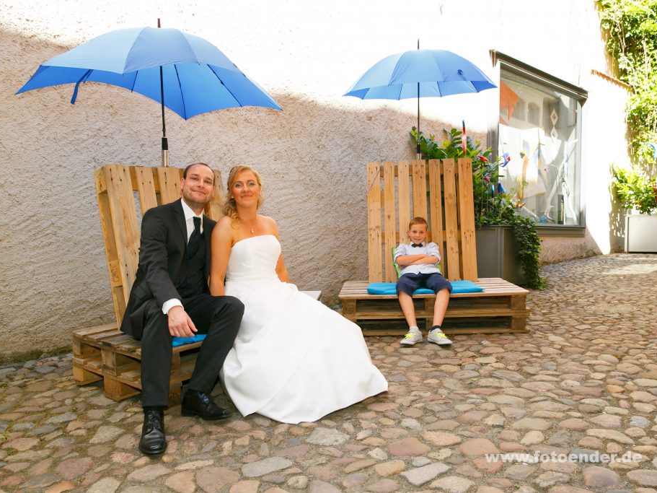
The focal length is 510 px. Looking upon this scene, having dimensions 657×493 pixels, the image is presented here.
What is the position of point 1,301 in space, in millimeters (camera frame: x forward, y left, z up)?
(3595, 2314, -387)

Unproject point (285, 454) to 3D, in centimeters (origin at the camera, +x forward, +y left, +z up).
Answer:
(233, 19, -94)

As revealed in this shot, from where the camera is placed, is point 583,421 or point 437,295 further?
point 437,295

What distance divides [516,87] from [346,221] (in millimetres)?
4749

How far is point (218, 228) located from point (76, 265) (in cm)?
146

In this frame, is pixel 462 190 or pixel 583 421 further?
pixel 462 190

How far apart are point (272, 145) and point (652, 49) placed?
395 inches

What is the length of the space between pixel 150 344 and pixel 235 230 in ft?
3.10

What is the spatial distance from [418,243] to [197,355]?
103 inches

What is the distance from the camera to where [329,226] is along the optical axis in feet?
18.7

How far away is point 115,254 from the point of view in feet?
11.3

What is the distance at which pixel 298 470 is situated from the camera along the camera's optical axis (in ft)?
7.14

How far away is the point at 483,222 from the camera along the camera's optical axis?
6.13 metres

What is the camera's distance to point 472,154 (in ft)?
21.7

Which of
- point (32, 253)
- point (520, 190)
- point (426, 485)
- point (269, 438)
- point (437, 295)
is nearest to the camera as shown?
point (426, 485)

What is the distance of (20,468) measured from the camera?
2.23m

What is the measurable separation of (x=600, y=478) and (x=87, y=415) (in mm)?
2504

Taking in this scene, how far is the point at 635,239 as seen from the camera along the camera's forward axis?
11032 mm

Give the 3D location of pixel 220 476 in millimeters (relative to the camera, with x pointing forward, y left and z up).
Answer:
(2136, 451, -955)

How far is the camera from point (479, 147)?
771cm

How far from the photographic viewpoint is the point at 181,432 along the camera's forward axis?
8.49 feet

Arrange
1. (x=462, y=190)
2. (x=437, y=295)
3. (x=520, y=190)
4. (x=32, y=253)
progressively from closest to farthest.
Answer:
1. (x=32, y=253)
2. (x=437, y=295)
3. (x=462, y=190)
4. (x=520, y=190)

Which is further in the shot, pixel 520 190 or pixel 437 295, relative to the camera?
pixel 520 190
